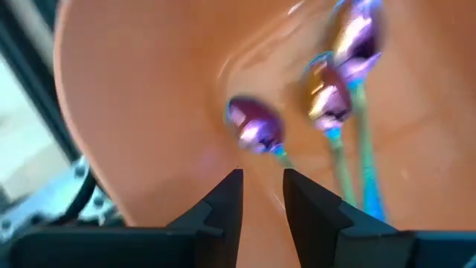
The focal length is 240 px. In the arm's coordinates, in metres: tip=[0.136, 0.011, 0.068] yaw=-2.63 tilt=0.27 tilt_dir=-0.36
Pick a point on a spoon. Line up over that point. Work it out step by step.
Spoon: at (255, 122)
Going straight down, the gripper lands at: (271, 147)
Offset right in the picture ≈ -0.011 m
Offset up in the picture ≈ 0.019 m
Picture right, in the arm's axes = (cos(yaw), sin(yaw)) = (cos(-2.63), sin(-2.63)) = (-0.872, -0.490)
Picture up, in the arm's axes = (-sin(yaw), cos(yaw)) = (0.490, -0.872)
Move = offset right × picture right + offset up × picture up = -0.011 × (-0.872, -0.490) + 0.019 × (0.490, -0.872) = (0.019, -0.011) m
Target = tip + move = (0.136, 0.011) + (0.019, -0.011) = (0.155, 0.000) m
Distance to move = √(0.019² + (-0.011)²) = 0.022 m
Lined up before the move (within 0.02 m)? 0.022 ≥ 0.02, so no
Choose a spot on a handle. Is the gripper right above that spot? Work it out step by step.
Handle: at (332, 133)
Going straight down, the gripper lands at: (271, 147)
Offset right in the picture ≈ 0.046 m
Offset up in the picture ≈ 0.010 m
Picture right, in the arm's axes = (cos(yaw), sin(yaw)) = (cos(-2.63), sin(-2.63)) = (-0.872, -0.490)
Picture up, in the arm's axes = (-sin(yaw), cos(yaw)) = (0.490, -0.872)
Move = offset right × picture right + offset up × picture up = 0.046 × (-0.872, -0.490) + 0.010 × (0.490, -0.872) = (-0.035, -0.031) m
Target = tip + move = (0.136, 0.011) + (-0.035, -0.031) = (0.101, -0.020) m
Distance to move = √((-0.035)² + (-0.031)²) = 0.047 m
Lined up (within 0.02 m)? 0.047 ≥ 0.02, so no
